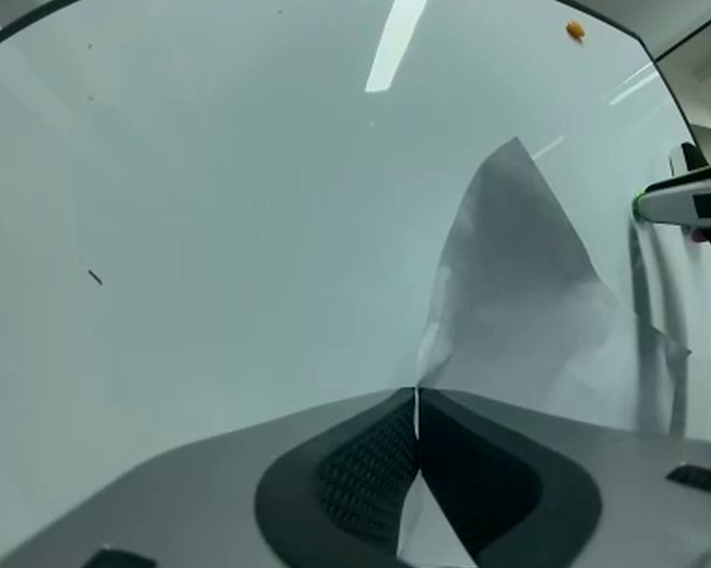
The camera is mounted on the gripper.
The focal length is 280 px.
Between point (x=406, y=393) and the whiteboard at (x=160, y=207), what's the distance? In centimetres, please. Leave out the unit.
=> 14.1
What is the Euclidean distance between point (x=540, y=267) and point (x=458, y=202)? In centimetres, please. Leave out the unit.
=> 6.9
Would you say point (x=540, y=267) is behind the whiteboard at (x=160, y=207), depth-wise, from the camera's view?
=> Yes.
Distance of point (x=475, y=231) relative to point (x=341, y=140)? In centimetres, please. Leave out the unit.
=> 9.1
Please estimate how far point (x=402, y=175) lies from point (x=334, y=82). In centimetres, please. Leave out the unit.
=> 7.2
